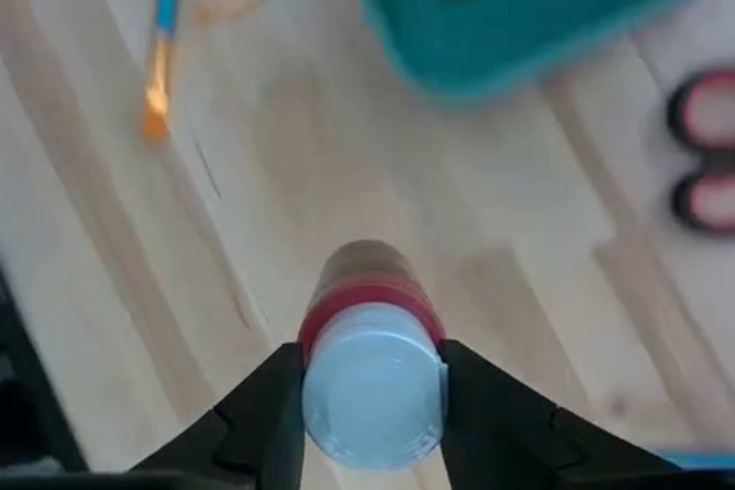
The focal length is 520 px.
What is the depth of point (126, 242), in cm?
29.7
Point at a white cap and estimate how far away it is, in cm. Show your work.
Pixel: (373, 400)
Opposite edges: (304, 385), (444, 385)
Apparent span = 444 − 304 = 140 px
Physical span ≈ 2.4 cm
Distance from the camera = focal length × physical span / apparent span = 520 × 2.4 / 140 = 8.9 cm
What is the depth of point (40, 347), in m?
0.32
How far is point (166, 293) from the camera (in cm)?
29.3
